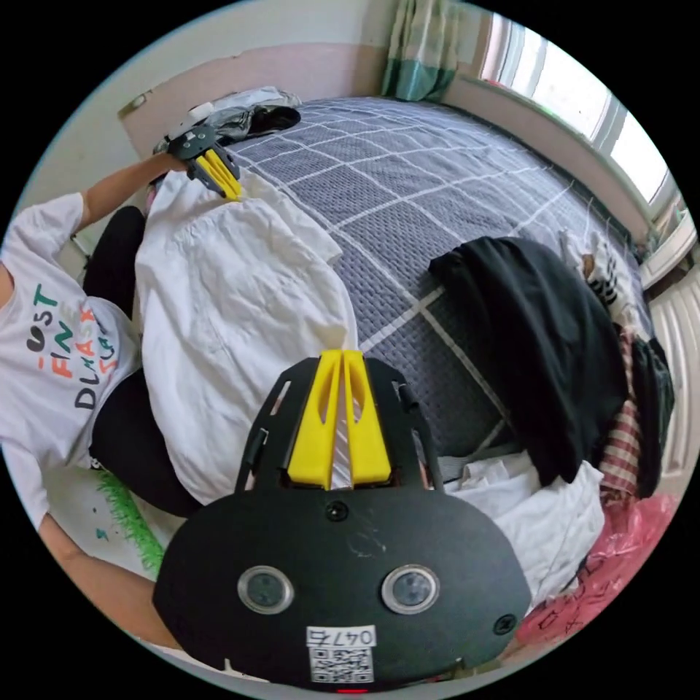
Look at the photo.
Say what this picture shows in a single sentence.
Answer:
A person is using hand-held grippers to handle a white garment on a bed, with other clothes lying around it.
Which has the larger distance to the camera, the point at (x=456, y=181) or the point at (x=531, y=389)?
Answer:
The point at (x=456, y=181).
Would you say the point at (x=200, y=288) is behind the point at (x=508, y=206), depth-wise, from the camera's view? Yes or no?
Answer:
No.
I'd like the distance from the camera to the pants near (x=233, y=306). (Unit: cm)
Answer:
20.1 centimeters.
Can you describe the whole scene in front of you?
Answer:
A person in a printed T-shirt is beside a bed with a grid-patterned cover, and a gripper with yellow fingers reaches over a white garment. Black, white and checked fabrics are piled on the other side, near some pink plastic. A window and a curtain are in the background.
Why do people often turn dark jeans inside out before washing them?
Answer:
It helps keep the colour on the outside from fading.
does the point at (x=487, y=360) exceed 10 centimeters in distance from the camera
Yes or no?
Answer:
Yes.
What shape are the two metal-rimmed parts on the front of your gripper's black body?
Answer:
They are round.
